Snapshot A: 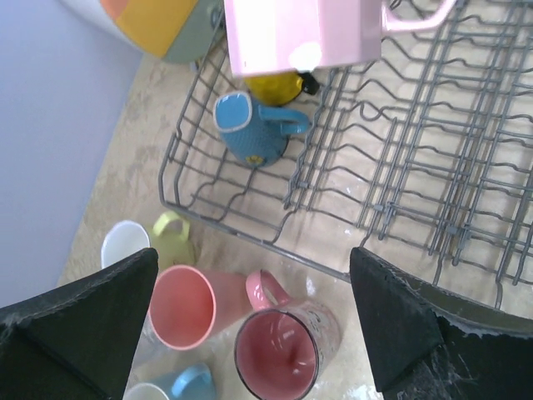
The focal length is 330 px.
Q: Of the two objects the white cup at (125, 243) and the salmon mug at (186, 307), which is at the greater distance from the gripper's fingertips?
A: The white cup.
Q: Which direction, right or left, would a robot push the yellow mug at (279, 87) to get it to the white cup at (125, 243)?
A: Left.
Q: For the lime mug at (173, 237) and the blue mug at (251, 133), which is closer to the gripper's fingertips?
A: The blue mug.
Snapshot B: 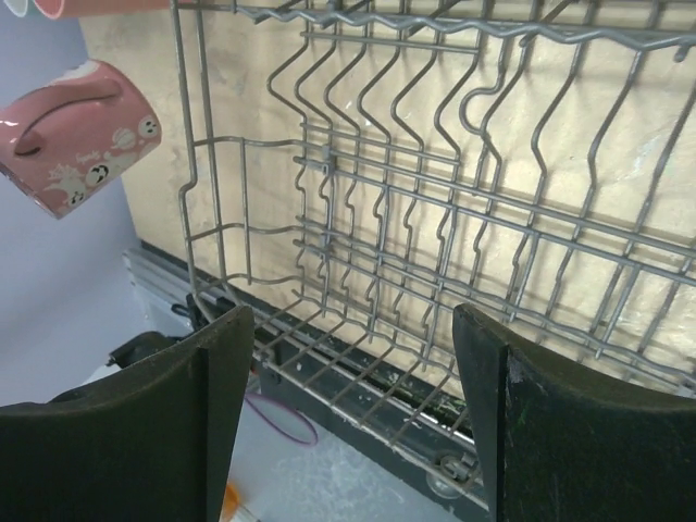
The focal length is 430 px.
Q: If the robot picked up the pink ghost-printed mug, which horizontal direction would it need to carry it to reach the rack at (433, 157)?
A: Right.
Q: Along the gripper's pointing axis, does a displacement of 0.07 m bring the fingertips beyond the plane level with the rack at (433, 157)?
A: Nope.
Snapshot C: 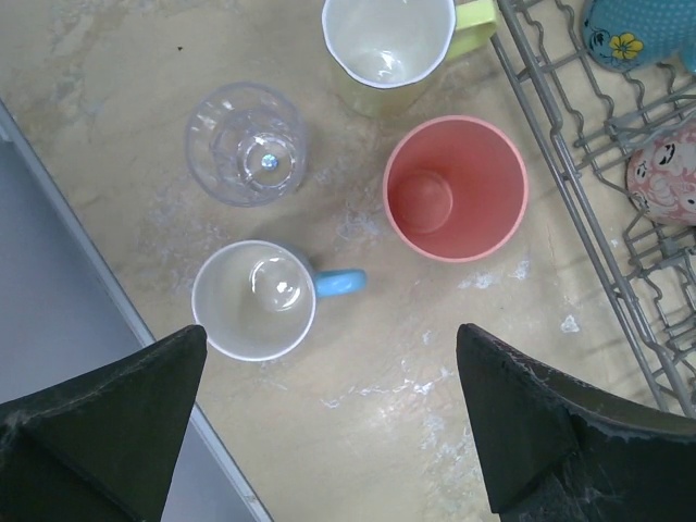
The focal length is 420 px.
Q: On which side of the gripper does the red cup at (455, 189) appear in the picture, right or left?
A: Right.
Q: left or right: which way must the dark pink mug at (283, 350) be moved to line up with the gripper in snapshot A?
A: Left.
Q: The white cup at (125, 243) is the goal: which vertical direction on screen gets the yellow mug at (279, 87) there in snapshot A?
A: Down.
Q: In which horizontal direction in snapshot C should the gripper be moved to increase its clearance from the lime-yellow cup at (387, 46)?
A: Left.
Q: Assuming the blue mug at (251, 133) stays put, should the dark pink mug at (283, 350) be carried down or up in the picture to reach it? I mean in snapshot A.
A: Up.
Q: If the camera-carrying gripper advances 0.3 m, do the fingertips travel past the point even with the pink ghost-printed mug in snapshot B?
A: Yep.
